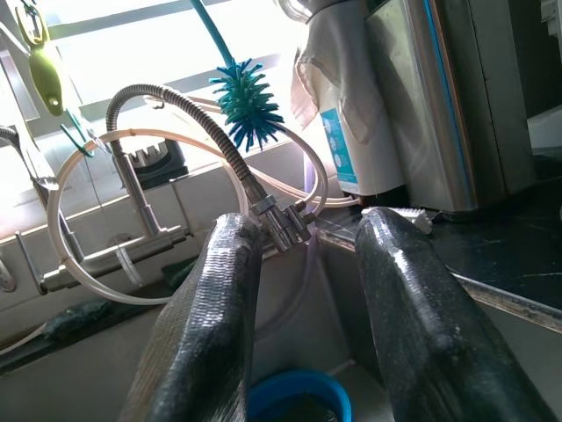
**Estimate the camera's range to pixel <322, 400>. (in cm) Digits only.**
45.5

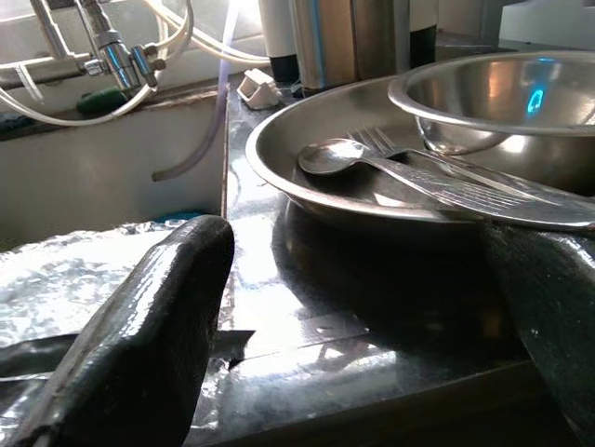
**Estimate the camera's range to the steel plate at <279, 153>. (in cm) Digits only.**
20.4

